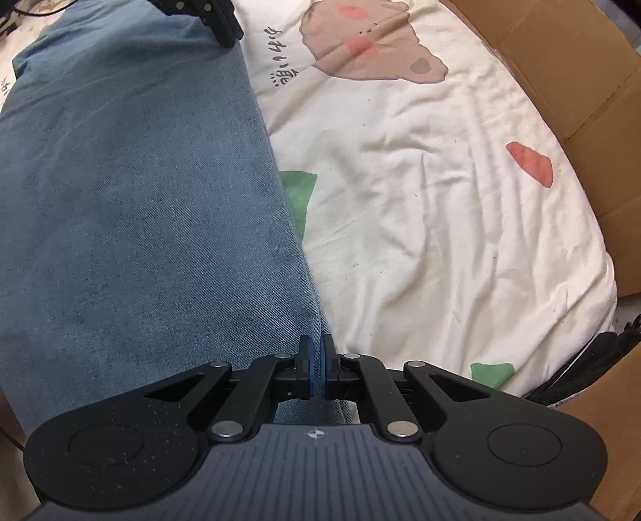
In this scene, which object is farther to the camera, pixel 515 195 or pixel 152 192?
pixel 515 195

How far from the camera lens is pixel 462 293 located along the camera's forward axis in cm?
20.3

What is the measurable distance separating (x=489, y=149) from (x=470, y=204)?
0.078 meters

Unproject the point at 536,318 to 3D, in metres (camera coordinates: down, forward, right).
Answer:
(0.039, 0.211, 0.186)

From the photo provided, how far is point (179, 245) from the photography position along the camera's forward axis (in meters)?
0.166

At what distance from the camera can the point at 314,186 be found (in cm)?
19.9

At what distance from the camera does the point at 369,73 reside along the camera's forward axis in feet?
0.765

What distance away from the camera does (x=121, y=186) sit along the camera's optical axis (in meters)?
0.166

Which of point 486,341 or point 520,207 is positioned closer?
point 486,341

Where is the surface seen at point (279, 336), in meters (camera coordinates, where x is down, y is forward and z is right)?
(0.036, 0.167, -0.025)

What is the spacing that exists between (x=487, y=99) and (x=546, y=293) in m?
0.222

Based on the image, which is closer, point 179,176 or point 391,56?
point 179,176

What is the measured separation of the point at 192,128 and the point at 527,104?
0.394 m

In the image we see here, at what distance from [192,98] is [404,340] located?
9.48 inches

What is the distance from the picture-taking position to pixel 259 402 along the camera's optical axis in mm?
67

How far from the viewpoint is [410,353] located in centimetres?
18.5

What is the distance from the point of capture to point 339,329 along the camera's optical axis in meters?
0.180
